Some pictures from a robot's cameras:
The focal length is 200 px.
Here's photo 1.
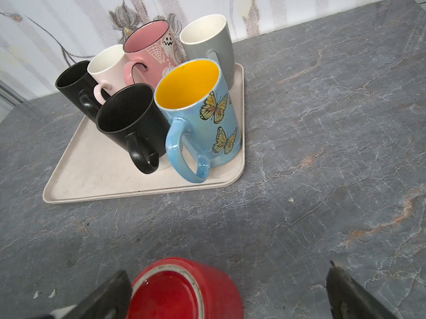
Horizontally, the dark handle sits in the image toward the left.
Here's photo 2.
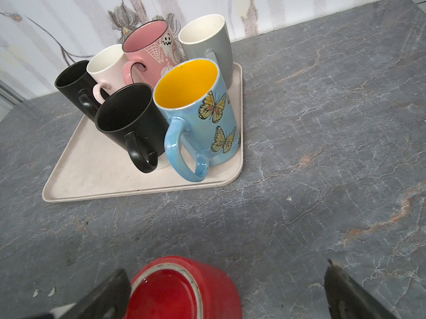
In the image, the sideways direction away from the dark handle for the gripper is right.
